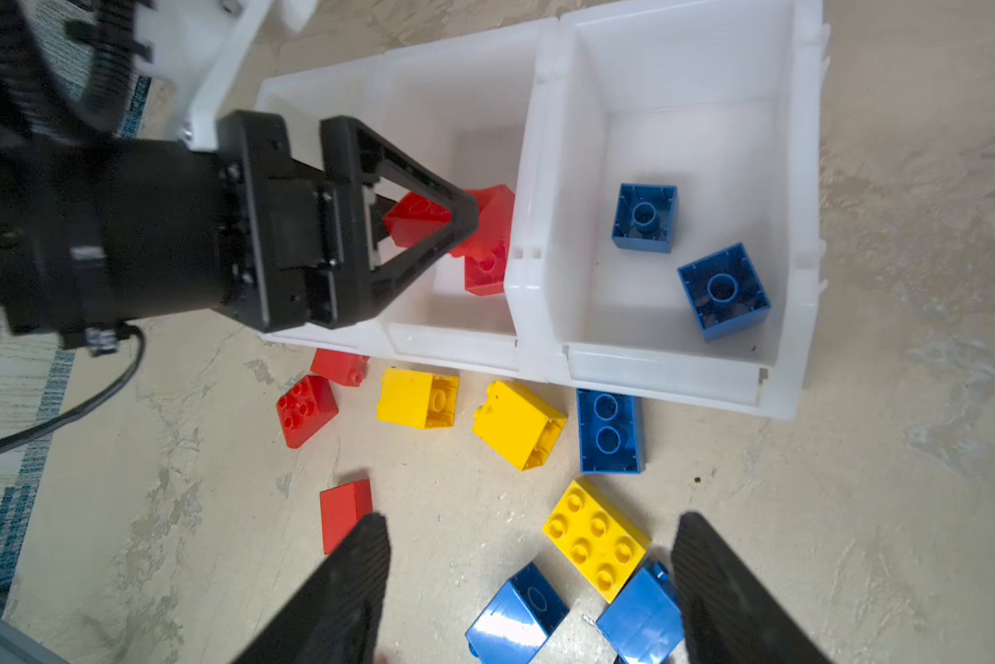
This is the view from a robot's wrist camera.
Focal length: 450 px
Input: Teleop here — fingers closer to the yellow lego at (589,531) or the blue brick at (647,202)? Format: JSON
Output: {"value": "yellow lego"}
Input: Please report the distance between the fingertips and the blue lego at (722,282). Answer in cm. No need to be exact. Format: JSON
Output: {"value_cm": 17}
